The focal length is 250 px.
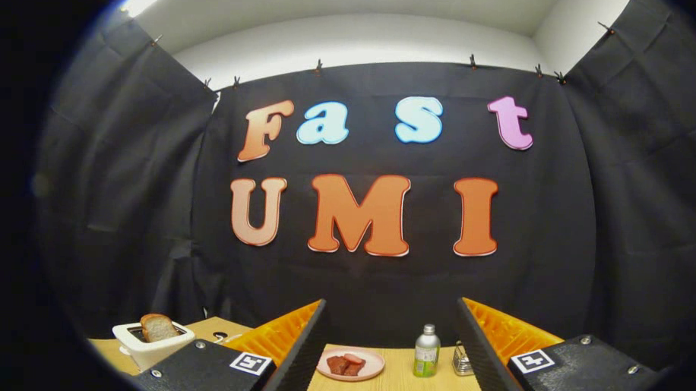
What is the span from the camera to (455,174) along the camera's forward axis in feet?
2.877

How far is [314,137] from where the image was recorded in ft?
3.608

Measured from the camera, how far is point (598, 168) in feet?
2.002

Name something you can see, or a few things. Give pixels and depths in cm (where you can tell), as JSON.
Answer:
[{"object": "pink plate", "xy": [351, 372], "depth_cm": 50.5}, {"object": "small green bottle", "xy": [425, 351], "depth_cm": 46.2}, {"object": "white toaster", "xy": [148, 350]}]

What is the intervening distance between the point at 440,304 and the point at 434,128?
2.617 ft

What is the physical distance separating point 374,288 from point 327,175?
531mm

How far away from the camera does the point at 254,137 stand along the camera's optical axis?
1.224 metres

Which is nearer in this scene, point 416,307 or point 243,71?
point 416,307

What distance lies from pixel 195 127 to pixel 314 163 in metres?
0.989

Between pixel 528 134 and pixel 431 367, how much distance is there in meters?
1.090

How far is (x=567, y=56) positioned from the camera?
3.613ft

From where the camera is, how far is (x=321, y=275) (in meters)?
0.900

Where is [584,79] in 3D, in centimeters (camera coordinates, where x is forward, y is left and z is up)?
(67.7, -113.8, 71.1)

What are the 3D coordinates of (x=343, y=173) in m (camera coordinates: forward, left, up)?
(1.000, 0.022, 0.101)

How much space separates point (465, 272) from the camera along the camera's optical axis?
0.759 meters

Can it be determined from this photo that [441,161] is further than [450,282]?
Yes

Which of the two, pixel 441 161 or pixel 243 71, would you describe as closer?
pixel 441 161

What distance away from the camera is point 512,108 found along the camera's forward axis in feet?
3.021
